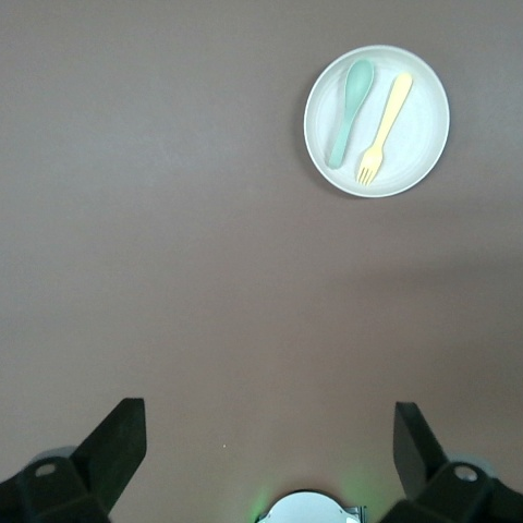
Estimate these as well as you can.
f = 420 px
[INFO] depth at the table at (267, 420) (centimetres): 70.0
[INFO] estimated width of the plate (centimetres): 20.1
[INFO] the spoon camera depth (centimetres): 57.3
[INFO] depth at the fork (centimetres): 59.5
